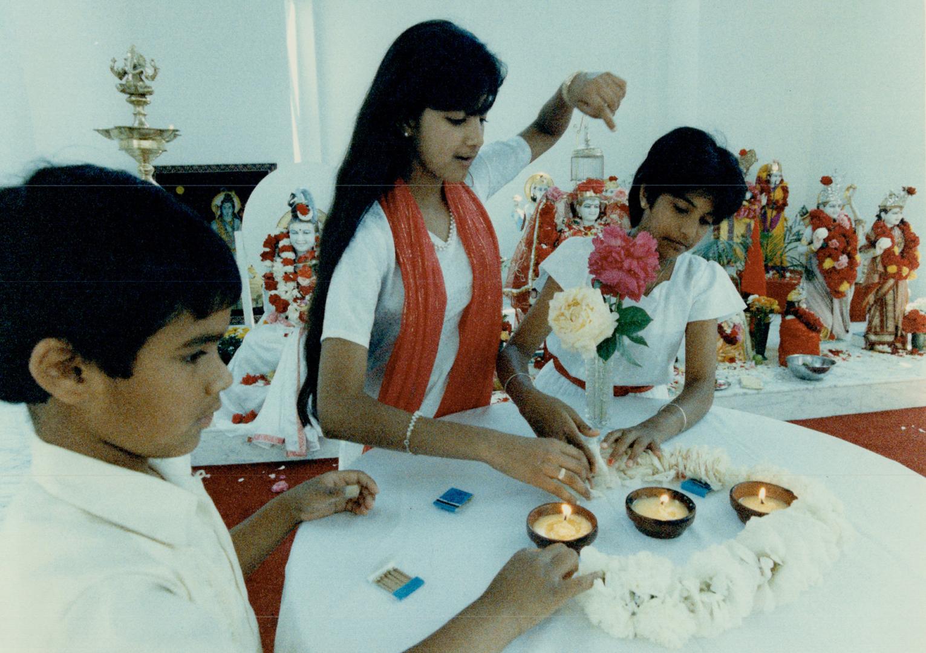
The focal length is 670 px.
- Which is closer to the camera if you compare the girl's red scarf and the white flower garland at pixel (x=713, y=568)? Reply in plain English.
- Of the girl's red scarf and the white flower garland at pixel (x=713, y=568), the lower depth value goes to the white flower garland.
